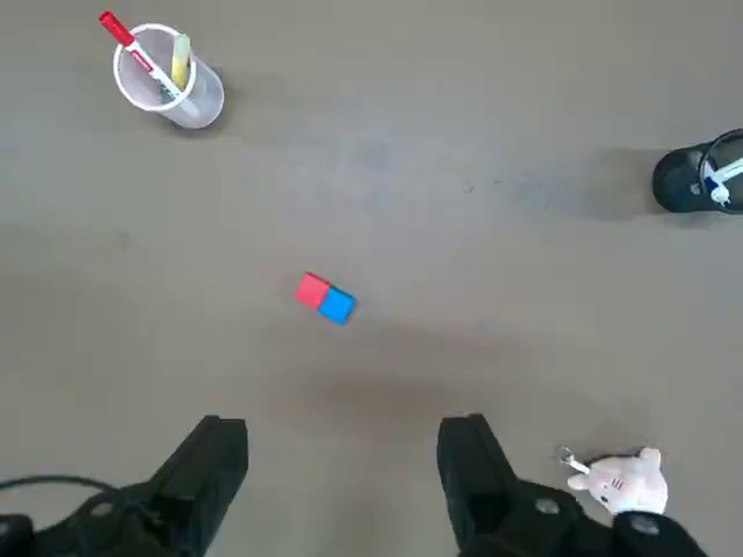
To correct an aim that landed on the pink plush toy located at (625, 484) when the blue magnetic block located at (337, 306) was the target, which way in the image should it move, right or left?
Left.
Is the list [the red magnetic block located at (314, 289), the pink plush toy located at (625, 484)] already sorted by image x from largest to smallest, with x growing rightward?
No.
